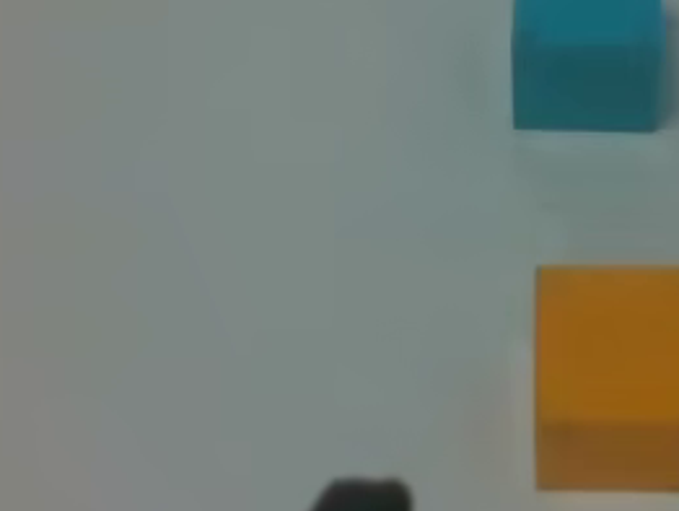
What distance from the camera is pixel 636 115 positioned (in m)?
0.425

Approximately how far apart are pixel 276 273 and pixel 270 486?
6.0cm

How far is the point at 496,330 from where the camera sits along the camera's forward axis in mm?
403

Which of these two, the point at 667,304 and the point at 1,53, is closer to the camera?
the point at 667,304

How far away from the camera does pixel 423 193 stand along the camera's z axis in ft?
1.406

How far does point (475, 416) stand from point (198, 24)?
152mm

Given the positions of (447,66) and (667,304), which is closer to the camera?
(667,304)

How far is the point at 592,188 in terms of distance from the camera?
425mm

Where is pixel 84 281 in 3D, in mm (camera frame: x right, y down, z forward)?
(-65, 6, 419)

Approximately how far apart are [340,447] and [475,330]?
46 mm

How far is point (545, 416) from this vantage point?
1.136 feet

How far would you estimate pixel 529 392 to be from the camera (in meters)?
0.392

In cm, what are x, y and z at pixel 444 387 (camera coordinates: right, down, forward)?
(2.6, 3.3, 39.5)

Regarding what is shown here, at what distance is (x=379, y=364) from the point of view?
1.313 ft

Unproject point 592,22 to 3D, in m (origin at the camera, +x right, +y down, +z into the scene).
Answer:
(0.065, -0.060, 0.403)

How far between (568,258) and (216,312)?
92mm

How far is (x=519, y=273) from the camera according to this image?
1.351ft

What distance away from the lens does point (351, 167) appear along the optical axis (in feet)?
1.427

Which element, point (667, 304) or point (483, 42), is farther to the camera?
point (483, 42)

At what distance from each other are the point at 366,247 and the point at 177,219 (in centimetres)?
5.1
